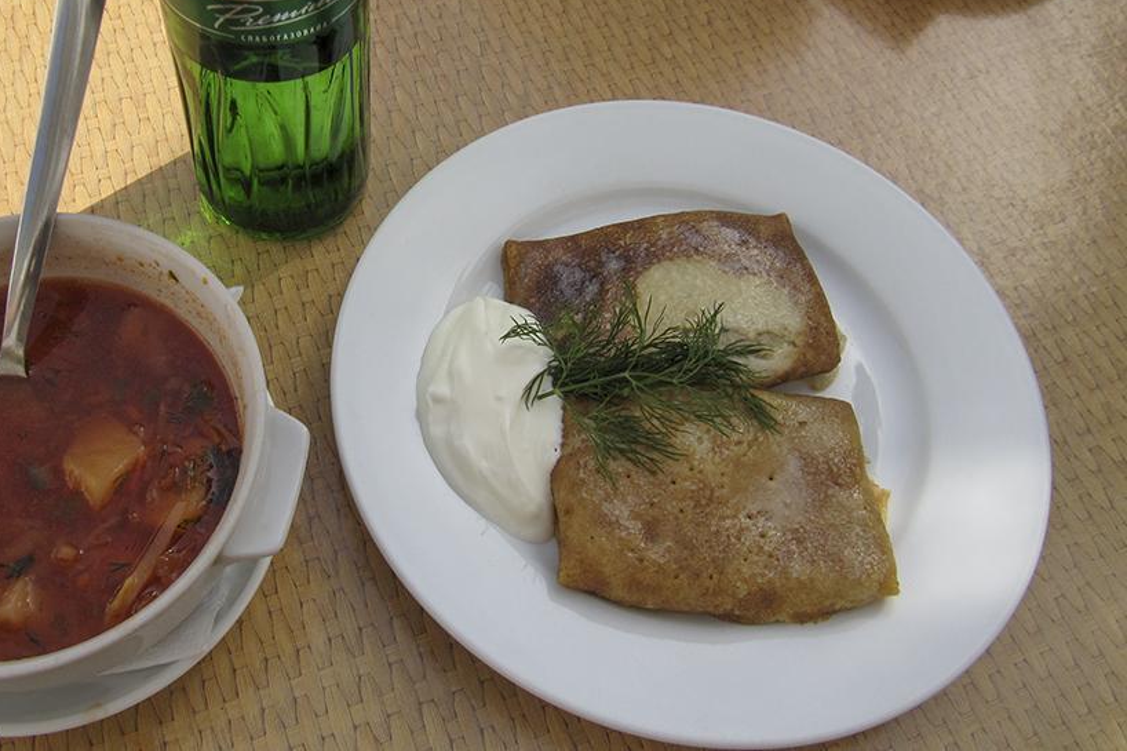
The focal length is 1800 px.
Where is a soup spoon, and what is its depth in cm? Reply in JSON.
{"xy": [53, 134], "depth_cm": 57.7}
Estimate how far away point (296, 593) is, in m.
0.600
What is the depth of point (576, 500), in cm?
59.2
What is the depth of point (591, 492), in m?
0.593
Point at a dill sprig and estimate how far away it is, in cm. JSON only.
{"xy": [645, 379], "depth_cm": 60.9}
